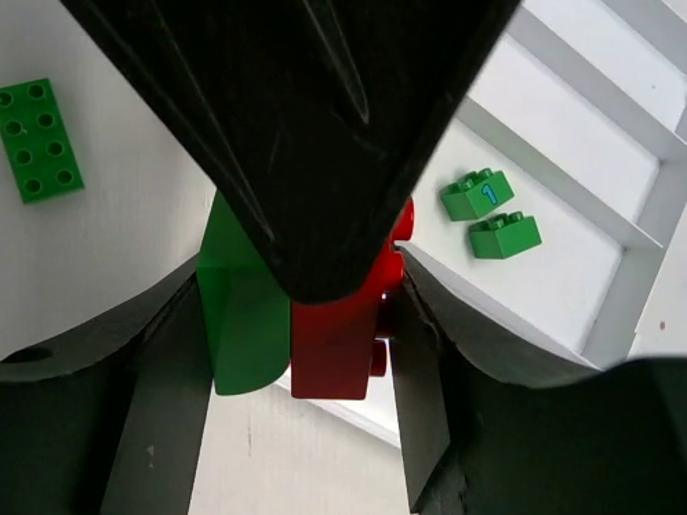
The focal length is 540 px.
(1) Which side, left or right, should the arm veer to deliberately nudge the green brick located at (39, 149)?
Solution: left
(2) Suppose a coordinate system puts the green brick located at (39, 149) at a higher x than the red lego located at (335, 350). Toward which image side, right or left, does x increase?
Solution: left
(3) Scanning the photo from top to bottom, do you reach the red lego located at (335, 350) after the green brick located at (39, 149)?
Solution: yes
